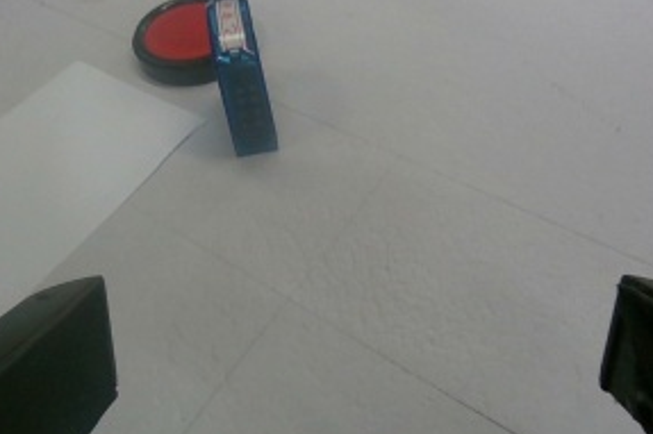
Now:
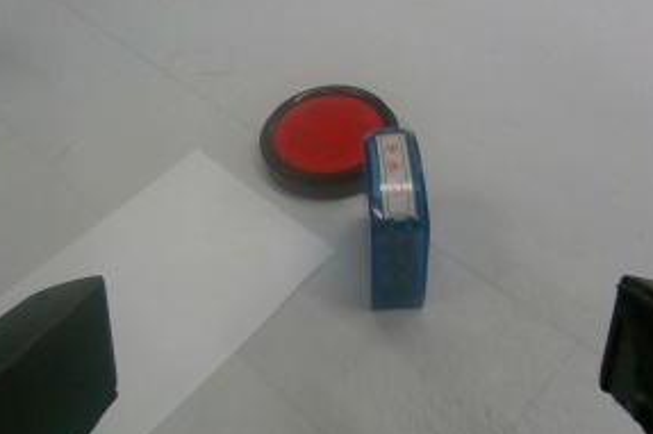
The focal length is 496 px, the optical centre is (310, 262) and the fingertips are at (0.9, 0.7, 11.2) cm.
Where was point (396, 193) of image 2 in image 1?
[232, 41]
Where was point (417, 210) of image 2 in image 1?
[248, 46]
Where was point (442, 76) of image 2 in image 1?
out of view
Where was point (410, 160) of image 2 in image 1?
[242, 12]
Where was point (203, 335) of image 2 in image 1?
[94, 195]
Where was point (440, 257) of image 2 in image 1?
[290, 114]
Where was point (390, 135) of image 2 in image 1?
out of view
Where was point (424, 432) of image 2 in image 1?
[282, 232]
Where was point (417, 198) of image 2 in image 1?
[247, 38]
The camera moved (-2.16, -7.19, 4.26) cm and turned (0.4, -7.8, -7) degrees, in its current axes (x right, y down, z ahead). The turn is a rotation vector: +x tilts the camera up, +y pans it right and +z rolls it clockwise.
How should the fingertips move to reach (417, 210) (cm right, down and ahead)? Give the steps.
In image 1: (248, 46)
Lens distortion: small
Without the rotation = (248, 46) rotated by (-0.4, 7.8, 7) degrees = (342, 49)
Disparity in y = 49 - 210 = -161 px
Pixels from centre = 49 - 262 = -213 px
Depth = (focal length * move down - pixels from centre * move ahead) / disparity = (496 * (-7.19) - (-213) * 4.26) / (-161) = (-3566.24 - (-907.38)) / (-161) = -2658.86 / (-161) = 16.5 cm
Right of the camera = (x - centre x) * depth / focal length = (417 - 310) * 16.5 / 496 = 3.6 cm
Down from the camera = (y - centre y) * depth / focal length = (210 - 262) * 16.5 / 496 = -1.7 cm
Offset = (right, down, depth) - fingertips = (3.6, -1.7, 16.5) - (0.9, 0.7, 11.2) = (2.7, -2.4, 5.3) cm
Is that point where the fingertips would close? no
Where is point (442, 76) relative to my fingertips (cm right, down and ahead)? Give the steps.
In image 1: out of view, so can't triangulate
Estimated depth: about 27.8 cm
Right of the camera = (x - centre x) * depth / focal length = (442 - 310) * 27.8 / 496 = 7.4 cm
Down from the camera = (y - centre y) * depth / focal length = (76 - 262) * 27.8 / 496 = -10.4 cm
Offset = (right, down, depth) - fingertips = (7.4, -10.4, 27.8) - (0.9, 0.7, 11.2) = (6.5, -11.1, 16.6) cm
Is that point where the fingertips would close? no
